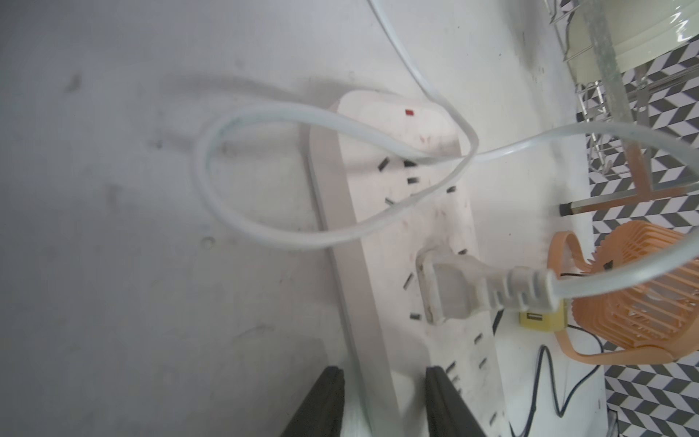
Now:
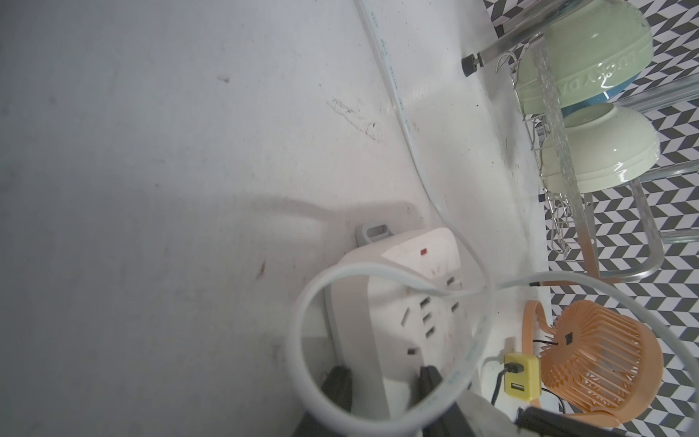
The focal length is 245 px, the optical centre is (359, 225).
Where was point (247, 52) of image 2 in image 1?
out of view
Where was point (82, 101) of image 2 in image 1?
out of view
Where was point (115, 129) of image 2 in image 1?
out of view
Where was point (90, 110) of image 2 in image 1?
out of view
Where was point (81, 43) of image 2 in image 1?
out of view
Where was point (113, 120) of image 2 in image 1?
out of view
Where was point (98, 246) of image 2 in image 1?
out of view
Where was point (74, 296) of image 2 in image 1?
out of view
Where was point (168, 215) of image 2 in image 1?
out of view
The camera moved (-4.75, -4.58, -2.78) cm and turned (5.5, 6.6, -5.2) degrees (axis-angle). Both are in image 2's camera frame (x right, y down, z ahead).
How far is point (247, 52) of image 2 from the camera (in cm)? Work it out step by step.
Match in image 1: out of view, so can't triangulate
Depth: about 8.6 cm
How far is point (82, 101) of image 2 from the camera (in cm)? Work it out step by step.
Match in image 1: out of view, so can't triangulate
Depth: about 5.6 cm
